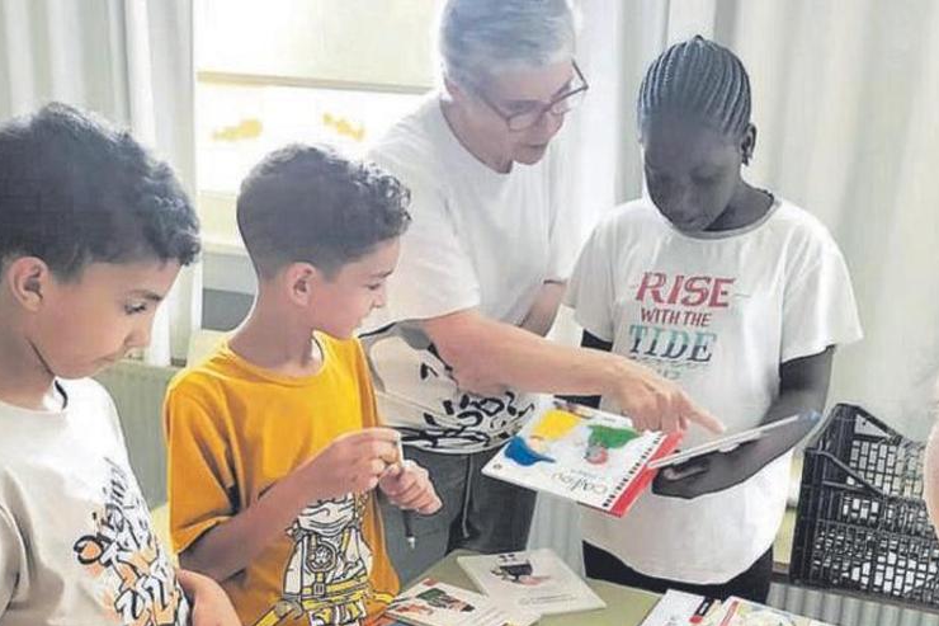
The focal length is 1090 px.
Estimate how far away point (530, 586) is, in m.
1.53
